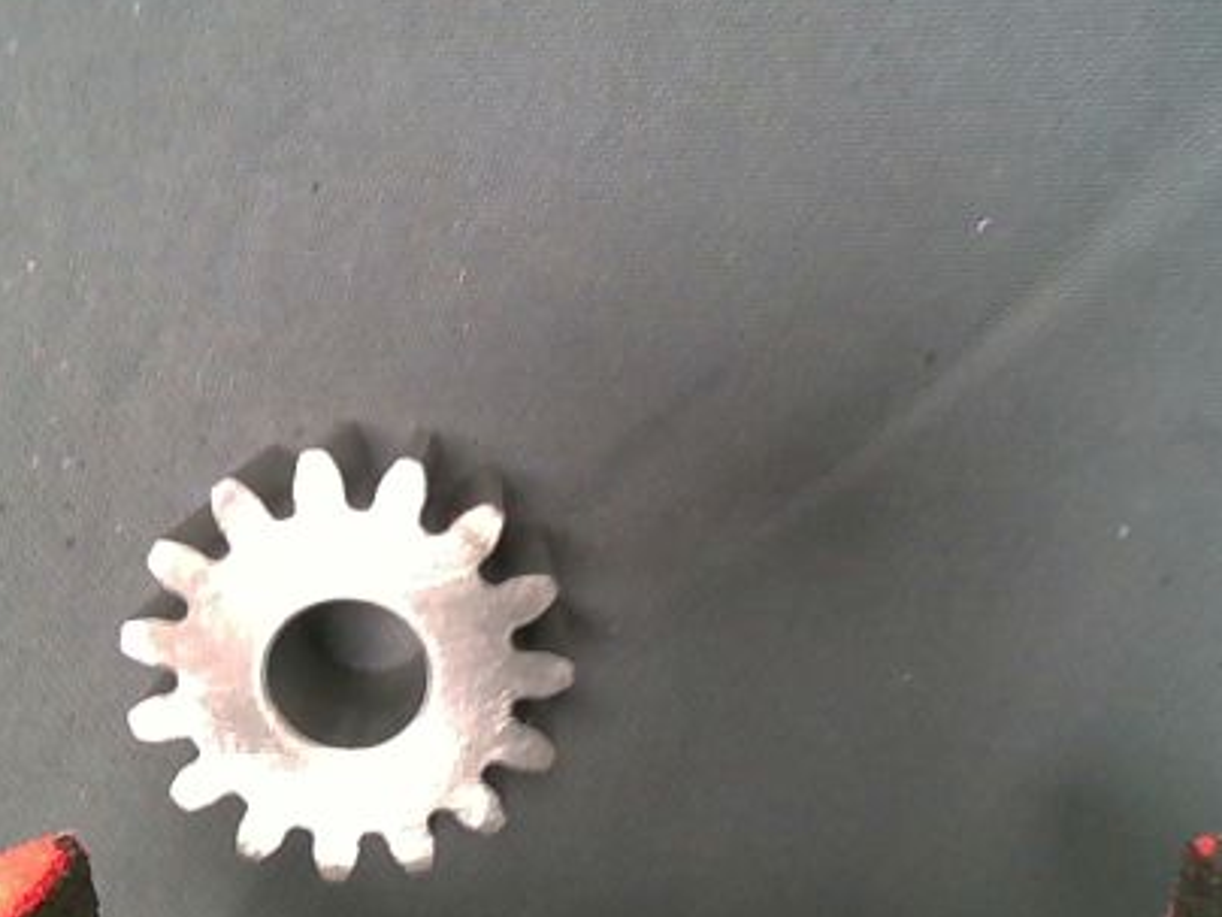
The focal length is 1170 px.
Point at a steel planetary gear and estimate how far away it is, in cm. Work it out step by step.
Position in the image: (334, 552)
Edge pixels: (324, 450), (365, 836)
Apparent size = sqrt((365 - 324)^2 + (836 - 450)^2) = 388 px
Physical size ≈ 3.8 cm
Distance from the camera = focal length * physical size / apparent size = 1170 * 3.8 / 388 = 11.5 cm
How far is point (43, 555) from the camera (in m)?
0.127
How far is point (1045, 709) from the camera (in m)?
0.137
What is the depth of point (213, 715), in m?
0.114
